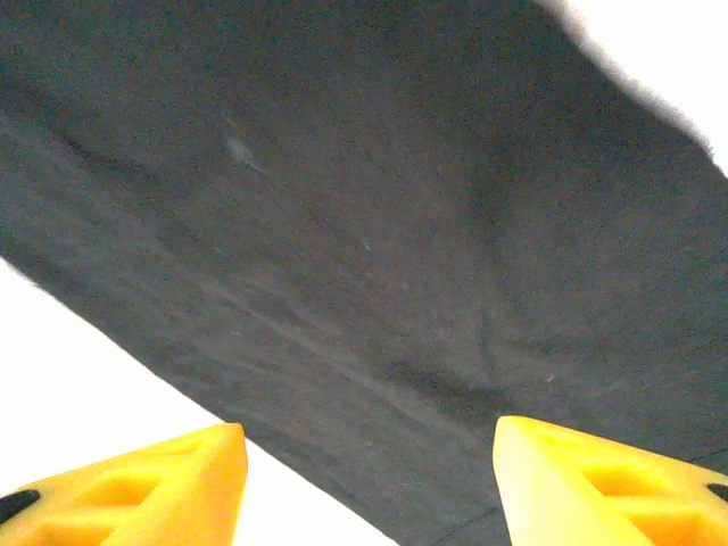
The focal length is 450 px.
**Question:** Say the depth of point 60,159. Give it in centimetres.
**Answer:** Approx. 19.9 centimetres

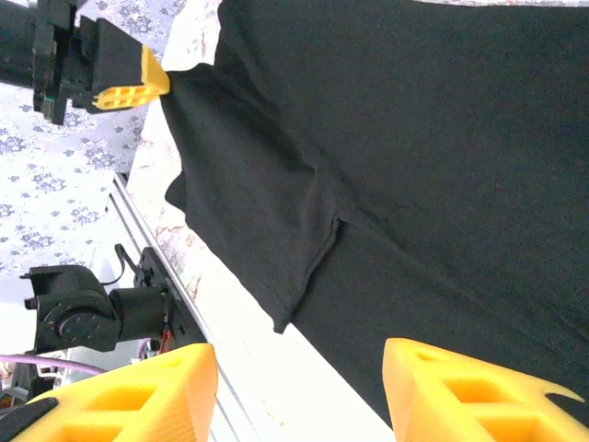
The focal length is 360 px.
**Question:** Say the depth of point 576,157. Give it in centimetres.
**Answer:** Approx. 17.1 centimetres

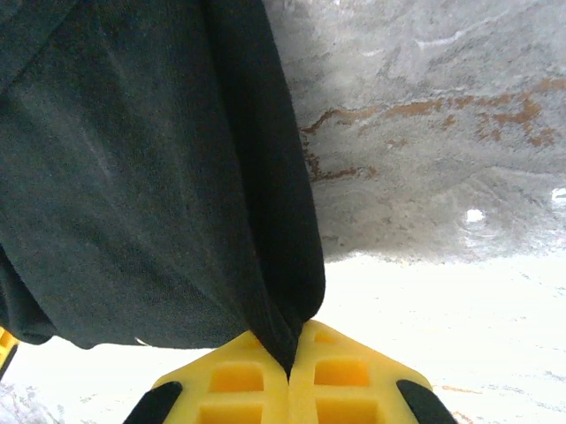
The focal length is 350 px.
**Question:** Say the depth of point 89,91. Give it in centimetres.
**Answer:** Approx. 10.7 centimetres

